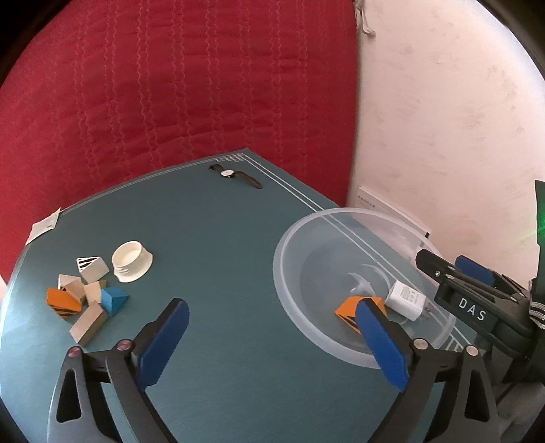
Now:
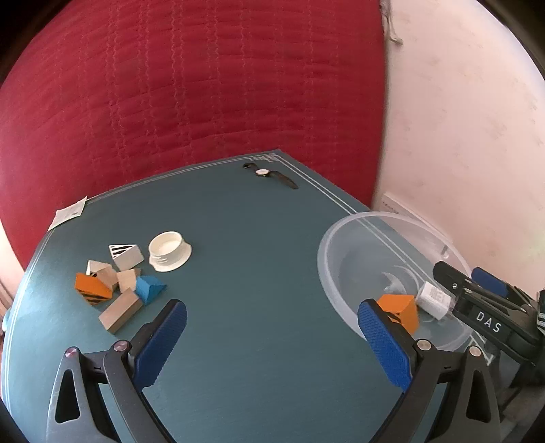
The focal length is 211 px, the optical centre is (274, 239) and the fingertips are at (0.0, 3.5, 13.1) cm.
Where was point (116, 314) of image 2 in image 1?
[84, 327]
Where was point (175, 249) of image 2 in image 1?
[136, 259]
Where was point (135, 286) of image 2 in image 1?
[100, 298]
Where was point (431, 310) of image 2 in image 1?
[403, 311]
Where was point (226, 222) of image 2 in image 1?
[187, 228]
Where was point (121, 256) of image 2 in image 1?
[87, 269]
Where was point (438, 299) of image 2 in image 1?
[411, 299]
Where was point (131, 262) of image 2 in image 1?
[97, 274]
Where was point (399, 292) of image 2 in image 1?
[367, 293]
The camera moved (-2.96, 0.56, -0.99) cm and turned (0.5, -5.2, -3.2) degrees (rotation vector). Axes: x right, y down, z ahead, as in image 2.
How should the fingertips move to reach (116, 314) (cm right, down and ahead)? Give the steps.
Match in image 1: (84, 327)
Lens distortion: too large to triangulate
Depth ≈ 17.9 cm
Right of the camera ≈ -17.9 cm
Down from the camera ≈ 8.5 cm
From the fingertips = (right, down, depth) − fingertips = (-17.9, 8.5, 17.9) − (0.0, 3.5, 13.1) = (-17.9, 5.0, 4.8) cm
Would closing now pinch that exact spot? no
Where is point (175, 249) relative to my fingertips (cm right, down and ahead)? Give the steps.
Match in image 1: (136, 259)
Lens distortion: too large to triangulate
Depth ≈ 25.3 cm
Right of the camera ≈ -12.8 cm
Down from the camera ≈ 1.3 cm
From the fingertips = (right, down, depth) − fingertips = (-12.8, 1.3, 25.3) − (0.0, 3.5, 13.1) = (-12.8, -2.2, 12.2) cm
Would closing now pinch that exact spot? no
